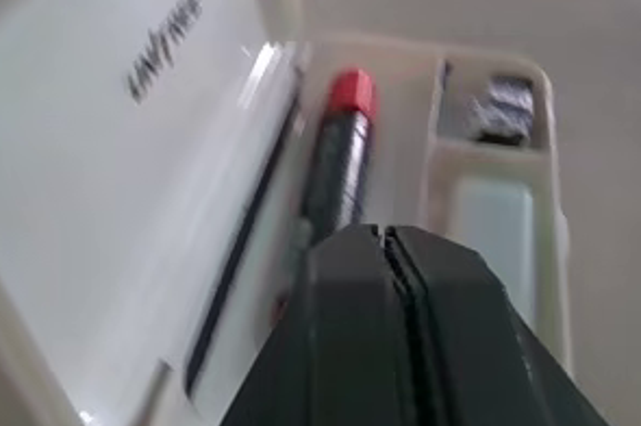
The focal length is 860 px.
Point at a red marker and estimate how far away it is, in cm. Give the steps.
Position in the image: (335, 161)
Edge pixels: (303, 189), (362, 203)
Size in the image = sqrt((362 - 303)^2 + (203 - 189)^2) = 61 px
Actual size: about 1.7 cm
Distance = focal length * actual size / size in the image = 860 * 1.7 / 61 = 24.0 cm
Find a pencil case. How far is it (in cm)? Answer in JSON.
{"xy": [96, 92], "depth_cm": 17.7}
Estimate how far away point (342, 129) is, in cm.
26.2
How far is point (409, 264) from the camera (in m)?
0.082
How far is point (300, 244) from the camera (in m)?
0.221
